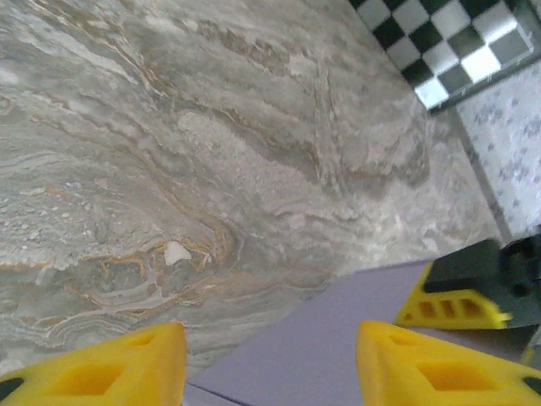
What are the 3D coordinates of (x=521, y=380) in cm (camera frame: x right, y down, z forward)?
(4.2, 3.0, 6.2)

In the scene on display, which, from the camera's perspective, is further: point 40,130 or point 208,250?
point 208,250

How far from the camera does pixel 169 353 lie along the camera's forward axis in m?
0.080

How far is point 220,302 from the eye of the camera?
0.295 m

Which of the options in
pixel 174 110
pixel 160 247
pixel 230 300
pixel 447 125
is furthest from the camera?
pixel 447 125

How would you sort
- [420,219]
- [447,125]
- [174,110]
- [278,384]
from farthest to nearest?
[447,125], [420,219], [174,110], [278,384]

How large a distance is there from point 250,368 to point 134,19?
0.310 metres

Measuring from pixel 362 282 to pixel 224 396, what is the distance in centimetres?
16.7

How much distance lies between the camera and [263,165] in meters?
0.368

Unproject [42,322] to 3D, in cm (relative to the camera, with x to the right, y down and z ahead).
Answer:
(-13.9, 7.3, 22.2)

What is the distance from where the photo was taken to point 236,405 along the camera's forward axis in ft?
0.695

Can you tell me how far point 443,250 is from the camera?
0.519 metres

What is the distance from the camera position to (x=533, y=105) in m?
0.651

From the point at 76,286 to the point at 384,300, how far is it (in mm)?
214

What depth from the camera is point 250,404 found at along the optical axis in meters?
0.205

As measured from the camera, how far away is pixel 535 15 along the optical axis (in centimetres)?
48.6

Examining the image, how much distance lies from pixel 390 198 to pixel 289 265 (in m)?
0.202

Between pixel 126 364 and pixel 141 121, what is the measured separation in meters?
0.267

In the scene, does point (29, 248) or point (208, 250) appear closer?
point (29, 248)

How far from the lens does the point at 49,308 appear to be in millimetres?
226

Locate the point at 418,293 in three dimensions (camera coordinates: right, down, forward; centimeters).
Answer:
(7.7, 4.7, 19.4)

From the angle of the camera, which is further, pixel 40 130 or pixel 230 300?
pixel 230 300

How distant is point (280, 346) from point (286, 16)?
1.305 ft
